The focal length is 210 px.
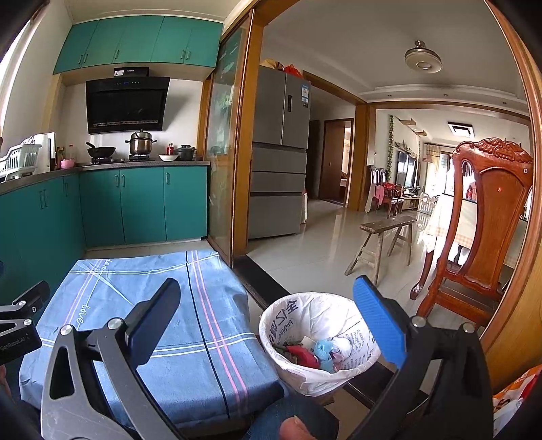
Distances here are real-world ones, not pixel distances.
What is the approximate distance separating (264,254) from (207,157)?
1.093 metres

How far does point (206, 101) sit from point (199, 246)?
1.585 m

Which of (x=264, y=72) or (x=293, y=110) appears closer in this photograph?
(x=264, y=72)

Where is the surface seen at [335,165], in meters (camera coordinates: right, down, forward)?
(1.701, -1.382, 5.003)

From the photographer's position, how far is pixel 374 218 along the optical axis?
3.565 metres

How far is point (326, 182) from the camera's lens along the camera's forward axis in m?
5.084

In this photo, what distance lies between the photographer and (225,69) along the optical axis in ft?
4.931

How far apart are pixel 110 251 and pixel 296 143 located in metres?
2.147

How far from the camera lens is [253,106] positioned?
1.487 meters

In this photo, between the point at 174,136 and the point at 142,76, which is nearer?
the point at 142,76

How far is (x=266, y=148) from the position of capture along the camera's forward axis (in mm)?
1939

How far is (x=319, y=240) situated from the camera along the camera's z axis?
7.640 ft

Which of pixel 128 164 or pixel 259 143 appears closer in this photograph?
pixel 128 164

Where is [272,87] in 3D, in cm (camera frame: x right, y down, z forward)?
(4.2, -131.5, 178.0)

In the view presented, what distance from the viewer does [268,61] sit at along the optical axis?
1.813 metres

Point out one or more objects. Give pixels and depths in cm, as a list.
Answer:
- white-bagged round trash bin (318, 345): 45.7 cm

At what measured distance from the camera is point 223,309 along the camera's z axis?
42.4cm

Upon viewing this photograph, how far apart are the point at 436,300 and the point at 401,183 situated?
5315mm
